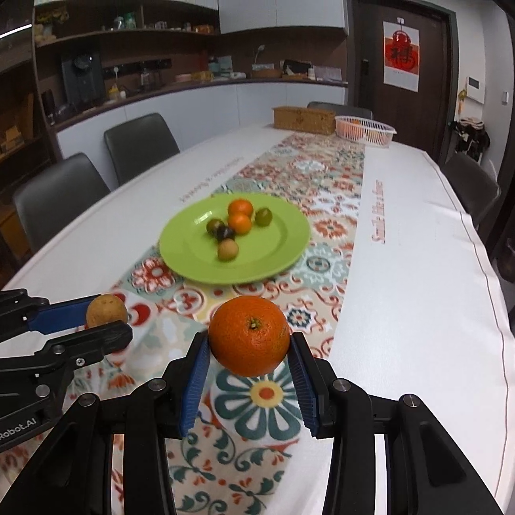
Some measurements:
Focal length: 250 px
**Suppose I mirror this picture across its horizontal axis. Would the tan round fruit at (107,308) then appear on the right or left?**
left

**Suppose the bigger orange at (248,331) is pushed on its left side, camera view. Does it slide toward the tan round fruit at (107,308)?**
no

